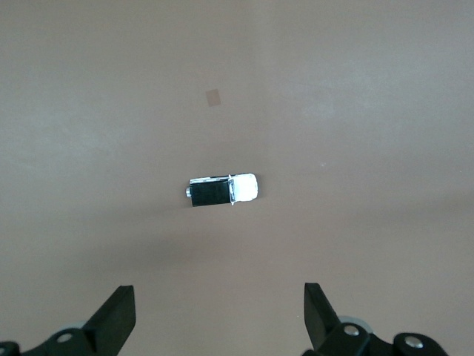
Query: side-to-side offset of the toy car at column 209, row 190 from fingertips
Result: Left by 4.4cm
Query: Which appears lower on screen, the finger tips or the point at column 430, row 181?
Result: The finger tips
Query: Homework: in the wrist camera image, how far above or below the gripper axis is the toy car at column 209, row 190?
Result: Up by 1.2cm
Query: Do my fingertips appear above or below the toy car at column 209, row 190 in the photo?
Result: Below
